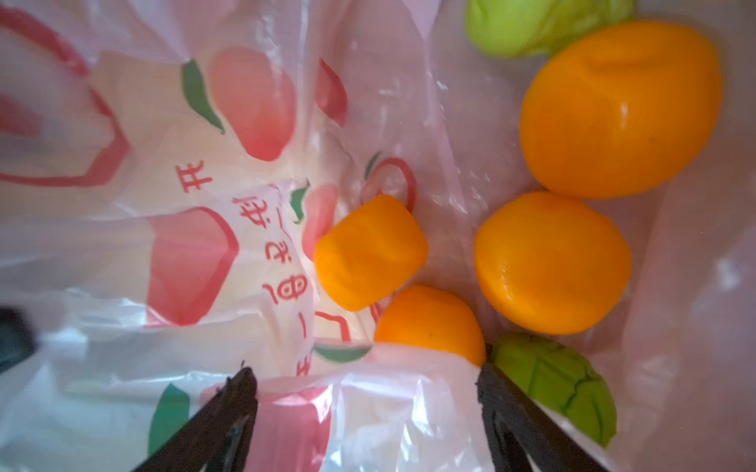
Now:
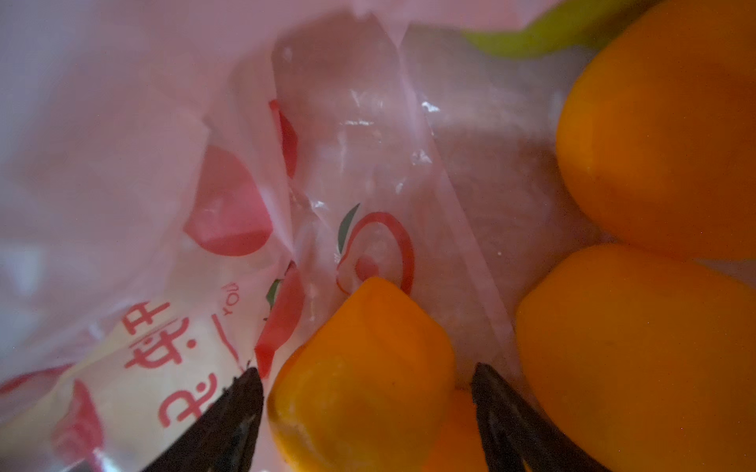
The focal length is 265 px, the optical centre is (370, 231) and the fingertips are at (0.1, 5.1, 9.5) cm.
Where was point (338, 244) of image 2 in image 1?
[364, 175]
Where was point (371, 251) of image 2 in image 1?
[387, 183]
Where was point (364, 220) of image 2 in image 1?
[384, 162]
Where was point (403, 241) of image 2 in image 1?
[410, 180]
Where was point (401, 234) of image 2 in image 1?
[409, 175]
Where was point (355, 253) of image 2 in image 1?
[375, 183]
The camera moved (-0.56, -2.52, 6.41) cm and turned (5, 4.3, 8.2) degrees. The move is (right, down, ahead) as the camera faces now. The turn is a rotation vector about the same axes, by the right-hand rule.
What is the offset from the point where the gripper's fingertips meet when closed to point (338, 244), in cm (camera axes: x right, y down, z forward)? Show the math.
Match in image 1: (364, 175)
Lens distortion: small, but non-square pixels can throw off triangulation
Depth ~ 14.8 cm
Right of the camera = (x - centre x) * depth / focal length = (338 - 370) * 14.8 / 265 = -1.8 cm
Down from the camera = (y - centre y) * depth / focal length = (244 - 231) * 14.8 / 265 = 0.7 cm
Offset = (right, down, depth) - fingertips = (-1.8, 0.7, 14.8) - (0.1, 5.1, 9.5) = (-1.9, -4.4, 5.3) cm
Would closing now pinch that exact spot? no
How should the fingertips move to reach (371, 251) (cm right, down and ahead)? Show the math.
Match in image 1: (387, 183)
Lens distortion: small, but non-square pixels can throw off triangulation
Depth ~ 14.3 cm
Right of the camera = (x - centre x) * depth / focal length = (371 - 370) * 14.3 / 265 = 0.1 cm
Down from the camera = (y - centre y) * depth / focal length = (251 - 231) * 14.3 / 265 = 1.1 cm
Offset = (right, down, depth) - fingertips = (0.1, 1.1, 14.3) - (0.1, 5.1, 9.5) = (0.0, -4.0, 4.8) cm
Would closing now pinch that exact spot? no
